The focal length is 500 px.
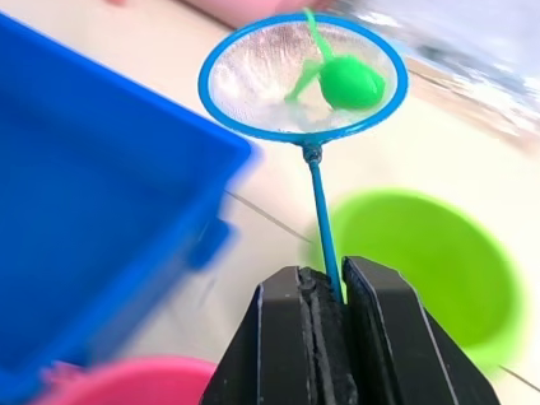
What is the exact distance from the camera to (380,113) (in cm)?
17.1

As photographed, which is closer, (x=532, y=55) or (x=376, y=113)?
(x=376, y=113)

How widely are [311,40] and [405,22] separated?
21.66 inches

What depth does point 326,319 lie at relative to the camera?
0.073 m

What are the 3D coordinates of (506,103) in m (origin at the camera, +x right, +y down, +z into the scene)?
(0.296, -0.123, 0.615)

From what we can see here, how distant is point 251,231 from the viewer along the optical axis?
354mm

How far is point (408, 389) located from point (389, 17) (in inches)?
27.74

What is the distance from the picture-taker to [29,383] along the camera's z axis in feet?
0.588

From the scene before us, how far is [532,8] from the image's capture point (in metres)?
0.611

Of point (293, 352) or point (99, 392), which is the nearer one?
point (293, 352)

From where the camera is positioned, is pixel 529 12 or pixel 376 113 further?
pixel 529 12

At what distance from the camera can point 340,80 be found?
17.9cm

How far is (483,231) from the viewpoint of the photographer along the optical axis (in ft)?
0.965

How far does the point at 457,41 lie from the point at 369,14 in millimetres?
123

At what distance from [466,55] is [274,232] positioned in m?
0.449

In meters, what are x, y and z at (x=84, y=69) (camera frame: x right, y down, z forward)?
(-0.122, -0.088, 0.343)

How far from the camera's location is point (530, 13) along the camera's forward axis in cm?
61.4

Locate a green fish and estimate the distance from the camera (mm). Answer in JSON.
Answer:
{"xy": [349, 83], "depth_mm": 178}
